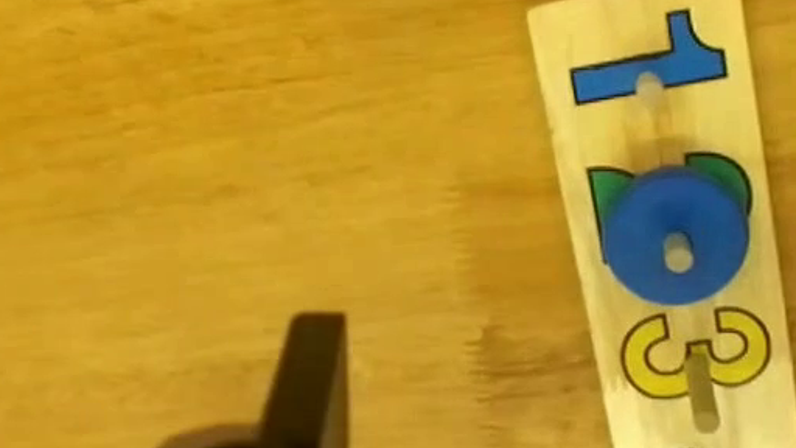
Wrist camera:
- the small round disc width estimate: 3.7 cm.
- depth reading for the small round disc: 29.7 cm.
